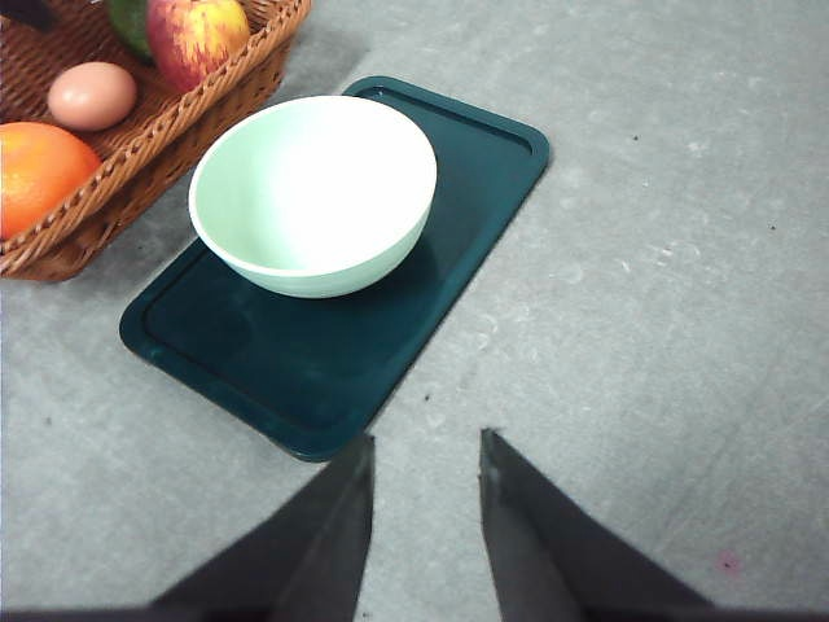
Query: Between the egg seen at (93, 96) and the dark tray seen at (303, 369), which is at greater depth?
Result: The egg is the more distant one.
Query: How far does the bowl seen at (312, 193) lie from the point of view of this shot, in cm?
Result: 37.3 centimetres, roughly.
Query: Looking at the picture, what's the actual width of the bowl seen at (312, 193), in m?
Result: Something like 0.129 metres.
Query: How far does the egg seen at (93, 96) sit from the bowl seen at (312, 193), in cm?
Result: About 16.8 centimetres.
